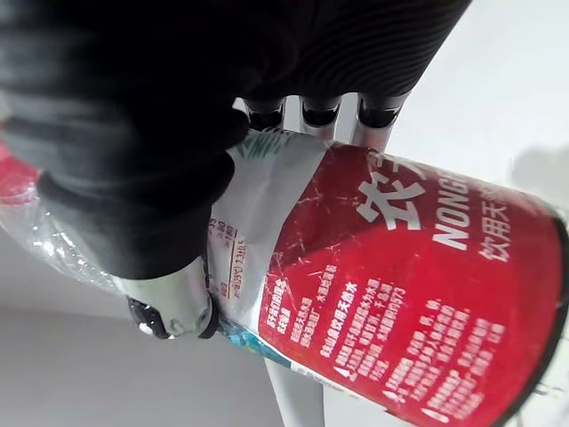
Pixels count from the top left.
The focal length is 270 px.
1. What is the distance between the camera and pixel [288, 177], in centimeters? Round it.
About 8 cm.
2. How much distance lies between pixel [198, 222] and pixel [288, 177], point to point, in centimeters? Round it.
About 3 cm.
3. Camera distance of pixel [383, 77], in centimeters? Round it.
About 6 cm.
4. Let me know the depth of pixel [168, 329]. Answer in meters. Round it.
About 0.08 m.
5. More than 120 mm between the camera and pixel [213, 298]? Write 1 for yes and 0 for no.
0
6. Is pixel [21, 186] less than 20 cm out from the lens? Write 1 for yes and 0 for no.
1
